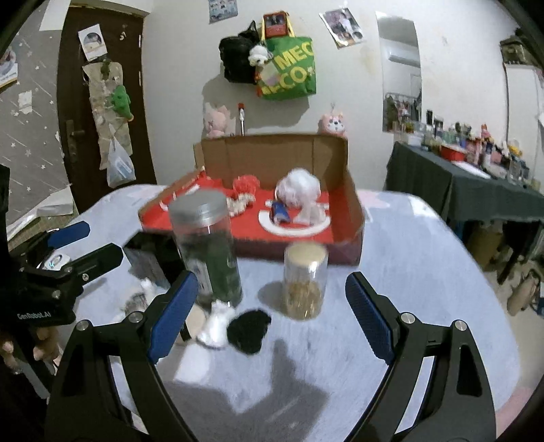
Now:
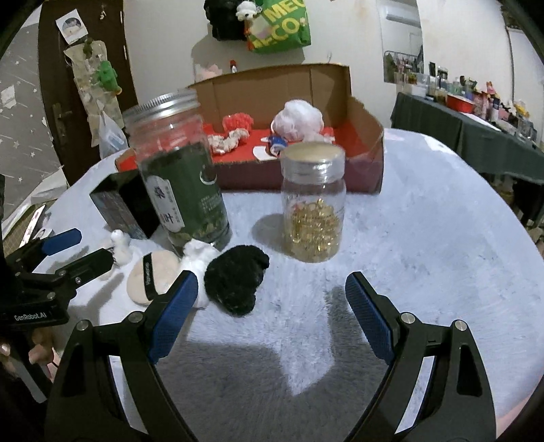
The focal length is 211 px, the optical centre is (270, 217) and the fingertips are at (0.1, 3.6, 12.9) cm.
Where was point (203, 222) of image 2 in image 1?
[226, 290]
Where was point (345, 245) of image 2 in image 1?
[325, 309]
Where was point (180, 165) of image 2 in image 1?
[213, 250]
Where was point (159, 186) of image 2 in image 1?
[198, 266]
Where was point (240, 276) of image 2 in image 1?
[252, 330]
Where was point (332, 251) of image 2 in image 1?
[315, 313]
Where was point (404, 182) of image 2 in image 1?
[381, 253]
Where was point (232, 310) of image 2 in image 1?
[247, 351]
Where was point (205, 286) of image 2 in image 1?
[227, 335]
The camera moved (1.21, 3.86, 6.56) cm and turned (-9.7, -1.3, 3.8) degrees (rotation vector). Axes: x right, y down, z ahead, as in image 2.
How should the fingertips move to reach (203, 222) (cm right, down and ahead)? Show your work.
In image 1: (226, 290)
Lens distortion: small
Corrected for the turn = (226, 290) rotated by (9.7, 1.3, -3.8) degrees = (236, 254)
Parallax in x = 236 - 203 = 33 px
Pixels from centre = 236 - 270 = -34 px
Depth = (focal length * move right - pixels from centre * move ahead) / parallax = (211 * 1.21 - (-34) * 6.56) / 33 = (255.31 - (-223.04)) / 33 = 478.35 / 33 = 14.5 cm
Right of the camera ≈ -4.8 cm
Down from the camera ≈ 0.4 cm
Offset = (right, down, depth) - fingertips = (-4.8, 0.4, 14.5) - (0.1, 3.6, 12.9) = (-4.9, -3.2, 1.6) cm
Would closing now pinch that exact spot? no
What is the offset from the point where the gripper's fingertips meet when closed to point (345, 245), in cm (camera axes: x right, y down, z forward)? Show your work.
In image 1: (325, 309)
Lens distortion: too large to triangulate
Depth by eye ≈ 15.6 cm
Right of the camera ≈ 5.9 cm
Down from the camera ≈ 2.2 cm
Offset = (right, down, depth) - fingertips = (5.9, 2.2, 15.6) - (0.1, 3.6, 12.9) = (5.8, -1.4, 2.7) cm
Would closing now pinch that exact spot? no
